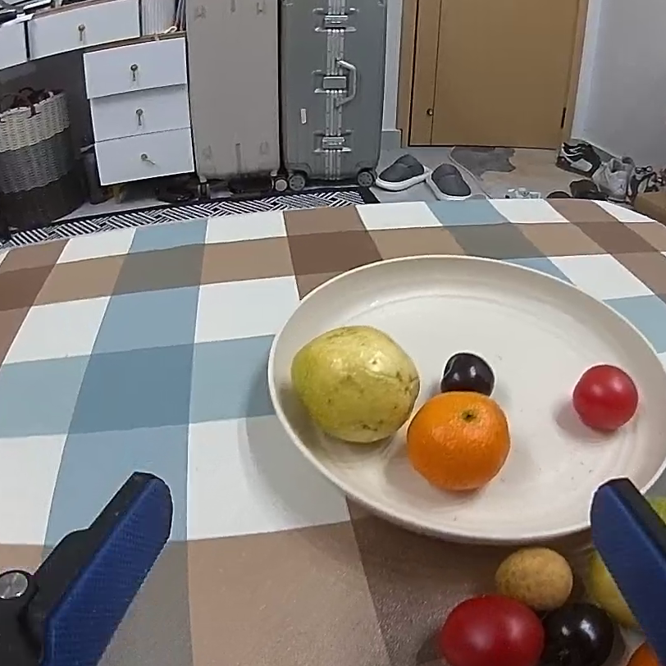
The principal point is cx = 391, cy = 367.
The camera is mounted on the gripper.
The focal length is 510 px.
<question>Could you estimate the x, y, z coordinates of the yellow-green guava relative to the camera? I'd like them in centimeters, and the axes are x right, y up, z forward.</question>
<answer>(-0.9, -2.0, 19.1)</answer>
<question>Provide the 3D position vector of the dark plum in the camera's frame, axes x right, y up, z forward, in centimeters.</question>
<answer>(4.0, -1.9, 22.9)</answer>
